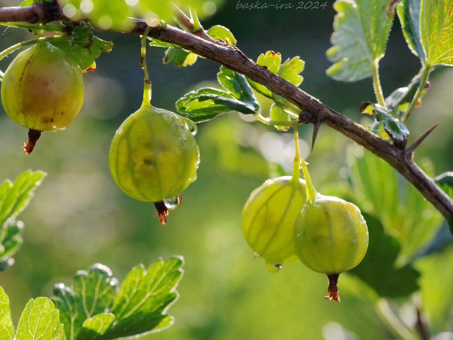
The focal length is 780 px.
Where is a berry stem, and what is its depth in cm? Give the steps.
Position in the image: (145, 79)
Opposite edges: (147, 28), (147, 108)
Apparent span = 108 − 28 = 80 px
Physical span ≈ 1.6 cm
Distance from the camera = focal length × physical span ÷ apparent span = 780 × 1.6 ÷ 80 = 15.6 cm
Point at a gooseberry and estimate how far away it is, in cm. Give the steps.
Position in the image: (155, 156)
Opposite edges: (147, 99), (162, 223)
Apparent span = √((162 − 147)² + (223 − 99)²) = 125 px
Physical span ≈ 2.4 cm
Distance from the camera = focal length × physical span ÷ apparent span = 780 × 2.4 ÷ 125 = 15.0 cm
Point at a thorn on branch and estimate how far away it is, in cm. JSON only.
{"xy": [314, 120], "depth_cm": 16.7}
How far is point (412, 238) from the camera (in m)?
0.230
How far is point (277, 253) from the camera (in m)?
0.172
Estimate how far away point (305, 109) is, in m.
0.167
